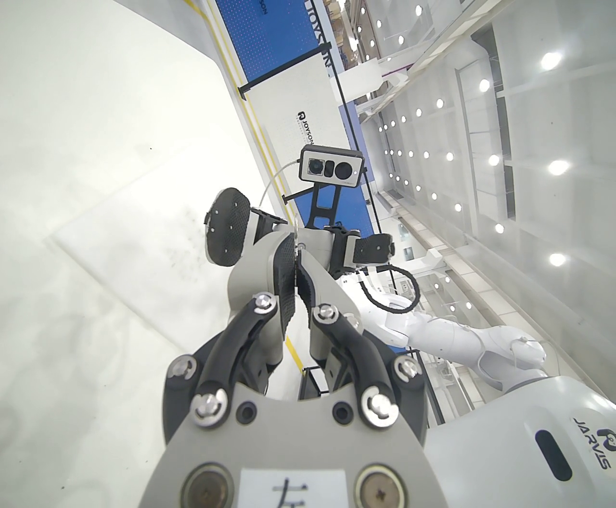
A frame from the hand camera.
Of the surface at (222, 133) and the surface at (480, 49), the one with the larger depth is the surface at (480, 49).
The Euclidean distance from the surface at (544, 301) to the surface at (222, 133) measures 19 ft.
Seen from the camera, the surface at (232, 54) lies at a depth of 8 ft.
